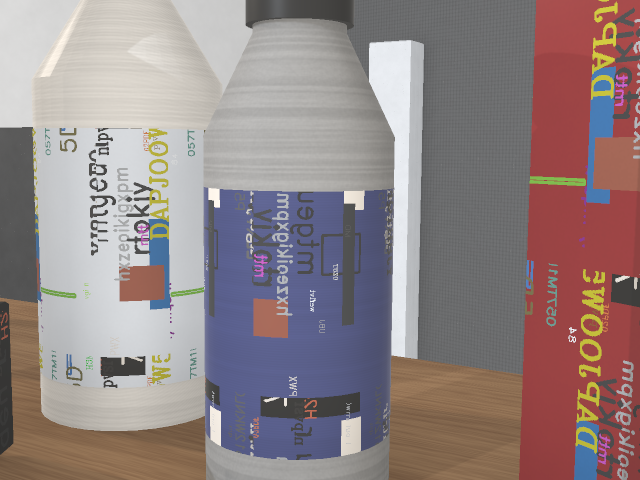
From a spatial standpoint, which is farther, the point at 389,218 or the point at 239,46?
the point at 239,46

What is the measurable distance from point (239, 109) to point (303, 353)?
0.07 metres

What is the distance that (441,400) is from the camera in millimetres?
312

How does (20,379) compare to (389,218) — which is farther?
(20,379)

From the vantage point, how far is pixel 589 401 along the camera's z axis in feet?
0.67

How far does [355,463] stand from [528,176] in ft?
8.38

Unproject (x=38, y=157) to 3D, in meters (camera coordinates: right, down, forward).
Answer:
(-0.096, -0.028, 0.279)

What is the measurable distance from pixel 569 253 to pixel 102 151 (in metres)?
0.15

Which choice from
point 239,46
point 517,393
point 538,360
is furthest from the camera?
point 239,46

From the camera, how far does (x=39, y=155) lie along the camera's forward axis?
0.28m

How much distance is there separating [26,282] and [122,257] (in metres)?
1.22

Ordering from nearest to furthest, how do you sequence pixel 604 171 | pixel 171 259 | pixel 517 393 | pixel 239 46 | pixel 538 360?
pixel 604 171
pixel 538 360
pixel 171 259
pixel 517 393
pixel 239 46

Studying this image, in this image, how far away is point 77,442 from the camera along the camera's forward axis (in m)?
0.27

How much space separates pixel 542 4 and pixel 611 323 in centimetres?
8.3

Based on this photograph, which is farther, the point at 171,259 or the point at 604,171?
the point at 171,259

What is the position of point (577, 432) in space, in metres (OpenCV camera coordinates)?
(0.066, 0.049, 0.209)

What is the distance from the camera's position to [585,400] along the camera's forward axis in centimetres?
20.6

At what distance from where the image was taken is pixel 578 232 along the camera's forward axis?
205mm

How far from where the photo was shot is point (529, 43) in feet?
8.63

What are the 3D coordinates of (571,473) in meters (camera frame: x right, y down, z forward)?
(0.065, 0.060, 0.211)

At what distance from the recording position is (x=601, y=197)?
0.652 ft

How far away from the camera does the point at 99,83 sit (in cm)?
26.3

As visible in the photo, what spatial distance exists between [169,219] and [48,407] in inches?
3.17
